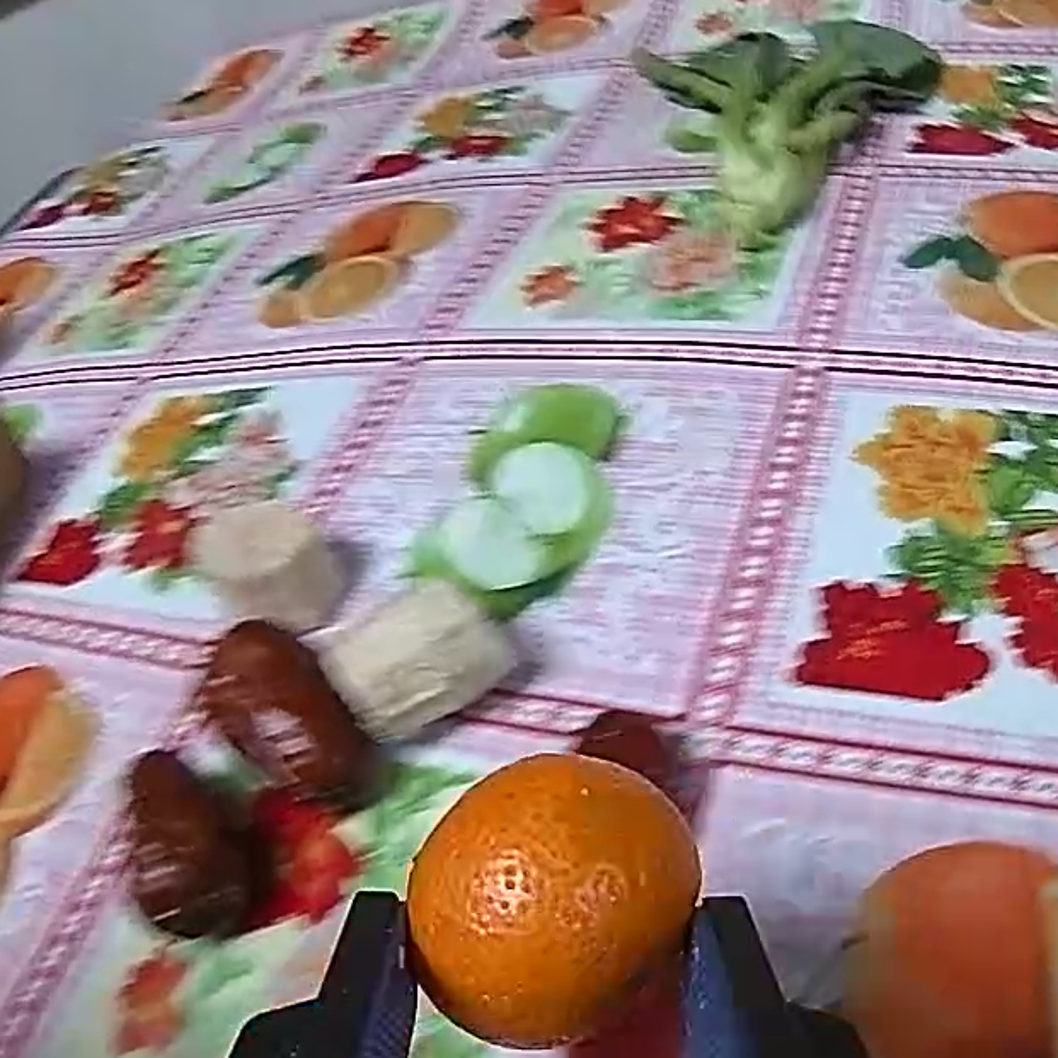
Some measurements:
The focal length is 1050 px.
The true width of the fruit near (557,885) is 3 cm.
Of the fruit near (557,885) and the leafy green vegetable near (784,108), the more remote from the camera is the leafy green vegetable.
